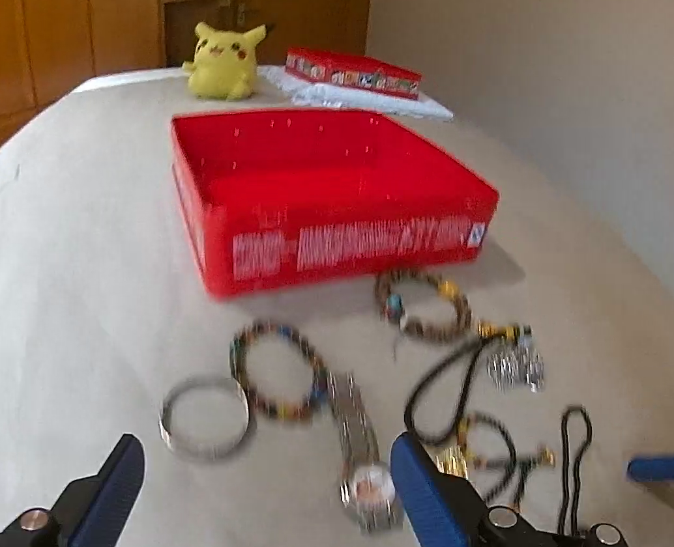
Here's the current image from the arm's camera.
closer to camera: point (164,193) or point (374,114)?
A: point (374,114) B: point (164,193)
=> B
Assess if point (306,350) is at a larger distance from the camera than point (314,28).
A: Yes B: No
=> B
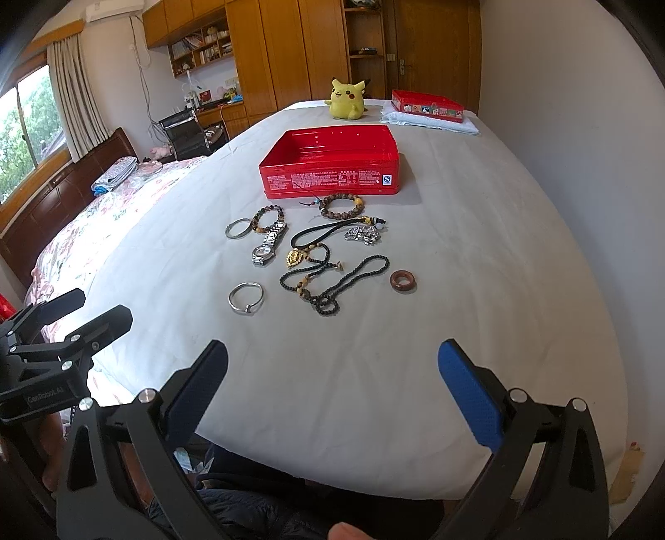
closer to camera: point (228,238) or point (378,273)?
A: point (228,238) B: point (378,273)
=> B
Assess if point (442,90) is at a larger distance from the camera than point (290,358).
A: No B: Yes
=> B
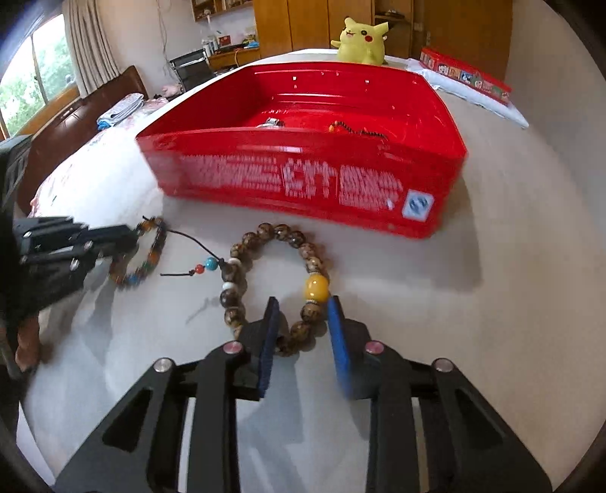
closer to camera: point (461,123) or point (453,264)?
A: point (461,123) B: point (453,264)
=> B
